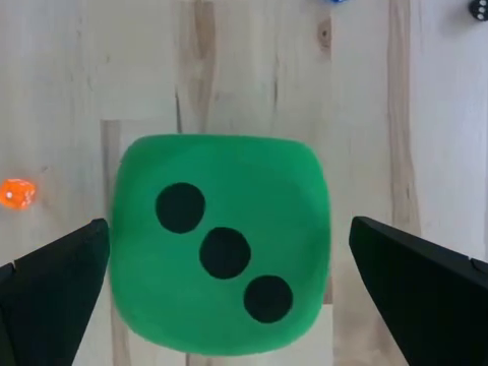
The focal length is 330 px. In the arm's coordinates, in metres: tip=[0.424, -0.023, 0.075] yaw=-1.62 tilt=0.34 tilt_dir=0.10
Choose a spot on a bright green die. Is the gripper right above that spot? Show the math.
Bright green die: pixel (220, 244)
Going straight down, the gripper lands at: (240, 237)
Offset right in the image ≈ -0.007 m
Offset up in the image ≈ -0.002 m
Image right, in the arm's axes = (cos(yaw), sin(yaw)) = (cos(-1.62), sin(-1.62)) = (-0.049, -0.999)
Image up, in the arm's axes = (-sin(yaw), cos(yaw)) = (0.999, -0.049)
Move = offset right * image right + offset up * image up = -0.007 * (-0.049, -0.999) + (-0.002) * (0.999, -0.049) = (-0.002, 0.007) m
Goal = tip + move = (0.424, -0.023) + (-0.002, 0.007) = (0.422, -0.016) m
Distance to move = sqrt((-0.002)^2 + 0.007^2) = 0.007 m
Lined up (within 0.02 m)? 0.007 < 0.02, so yes
